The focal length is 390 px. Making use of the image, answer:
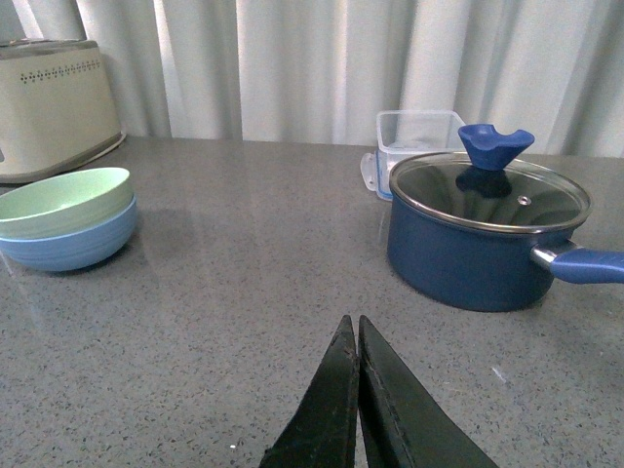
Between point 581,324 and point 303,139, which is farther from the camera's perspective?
point 303,139

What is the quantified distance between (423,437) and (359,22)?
27.37 inches

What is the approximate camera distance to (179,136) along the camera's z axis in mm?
800

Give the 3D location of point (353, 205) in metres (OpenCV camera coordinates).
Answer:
(0.056, -0.045, 0.529)

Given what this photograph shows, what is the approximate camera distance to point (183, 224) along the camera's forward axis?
48.2cm

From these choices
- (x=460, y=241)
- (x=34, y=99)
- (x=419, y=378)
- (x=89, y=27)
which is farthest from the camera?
(x=89, y=27)

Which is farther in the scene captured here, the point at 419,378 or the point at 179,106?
the point at 179,106

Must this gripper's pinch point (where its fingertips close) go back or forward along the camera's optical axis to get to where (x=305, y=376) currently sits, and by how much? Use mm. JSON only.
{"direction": "forward", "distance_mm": 181}

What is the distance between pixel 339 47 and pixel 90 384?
0.620 meters

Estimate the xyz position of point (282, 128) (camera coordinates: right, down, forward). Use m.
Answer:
(-0.059, -0.217, 0.763)

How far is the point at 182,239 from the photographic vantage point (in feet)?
1.480

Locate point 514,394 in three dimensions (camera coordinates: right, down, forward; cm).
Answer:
(14.1, 10.8, 26.8)

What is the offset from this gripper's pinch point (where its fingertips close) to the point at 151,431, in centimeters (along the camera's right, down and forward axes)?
(-11.0, 10.0, 14.5)

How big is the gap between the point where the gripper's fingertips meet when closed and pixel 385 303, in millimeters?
261

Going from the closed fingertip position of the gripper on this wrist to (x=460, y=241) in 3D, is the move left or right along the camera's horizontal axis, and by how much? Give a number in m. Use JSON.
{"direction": "right", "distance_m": 0.111}

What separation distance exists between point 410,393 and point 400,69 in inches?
28.03

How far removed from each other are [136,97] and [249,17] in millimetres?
286

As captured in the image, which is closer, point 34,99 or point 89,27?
point 34,99

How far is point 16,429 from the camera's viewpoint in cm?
24.7

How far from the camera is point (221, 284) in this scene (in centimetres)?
37.7

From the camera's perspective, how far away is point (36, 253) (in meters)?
0.346

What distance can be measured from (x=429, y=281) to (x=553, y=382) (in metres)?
0.118

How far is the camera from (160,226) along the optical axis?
47.7 centimetres

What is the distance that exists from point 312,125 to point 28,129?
0.463 m

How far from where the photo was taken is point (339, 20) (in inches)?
25.42

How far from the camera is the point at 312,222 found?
487 millimetres

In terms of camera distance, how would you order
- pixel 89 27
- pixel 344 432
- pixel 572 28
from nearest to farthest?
pixel 344 432 → pixel 572 28 → pixel 89 27
